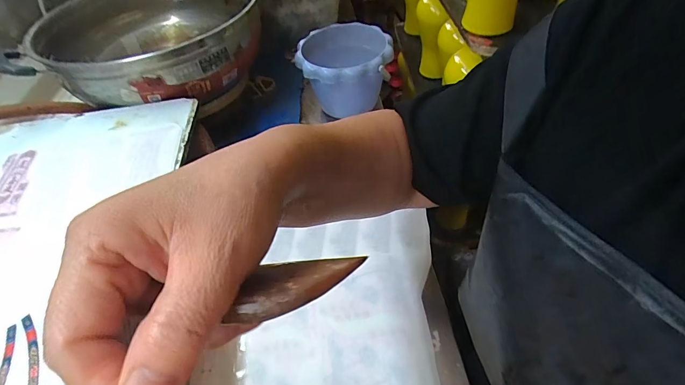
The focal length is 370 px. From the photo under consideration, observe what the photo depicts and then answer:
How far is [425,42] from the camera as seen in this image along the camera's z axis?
0.790m

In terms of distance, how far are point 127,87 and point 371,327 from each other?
16.93 inches

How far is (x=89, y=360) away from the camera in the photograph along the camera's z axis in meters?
0.122

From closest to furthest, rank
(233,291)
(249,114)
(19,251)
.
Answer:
(233,291)
(19,251)
(249,114)

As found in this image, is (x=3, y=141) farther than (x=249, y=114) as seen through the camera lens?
No

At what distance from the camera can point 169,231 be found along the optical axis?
0.458ft

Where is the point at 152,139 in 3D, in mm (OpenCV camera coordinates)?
(-232, -65, 450)

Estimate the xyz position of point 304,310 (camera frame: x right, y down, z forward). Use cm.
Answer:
(-4.4, 13.7, 42.5)

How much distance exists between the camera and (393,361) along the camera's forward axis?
0.384 m

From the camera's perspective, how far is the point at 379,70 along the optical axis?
57.9 centimetres

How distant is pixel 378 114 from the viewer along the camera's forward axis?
0.338 meters

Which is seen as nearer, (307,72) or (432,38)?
(307,72)

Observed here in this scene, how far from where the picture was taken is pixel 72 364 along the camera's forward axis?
12.0cm

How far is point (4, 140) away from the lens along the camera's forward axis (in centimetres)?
47.8

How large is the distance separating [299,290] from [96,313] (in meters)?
0.070

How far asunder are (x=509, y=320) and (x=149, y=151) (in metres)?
0.416

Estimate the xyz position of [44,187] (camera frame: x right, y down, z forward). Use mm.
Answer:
(-337, -5, 416)

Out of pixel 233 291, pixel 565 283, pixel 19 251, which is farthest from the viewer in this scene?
pixel 19 251

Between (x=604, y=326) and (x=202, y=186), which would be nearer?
(x=202, y=186)

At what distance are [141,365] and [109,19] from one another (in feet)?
2.892

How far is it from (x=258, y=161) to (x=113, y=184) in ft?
1.080

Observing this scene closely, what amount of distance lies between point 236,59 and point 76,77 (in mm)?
207

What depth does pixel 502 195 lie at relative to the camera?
24.2 cm
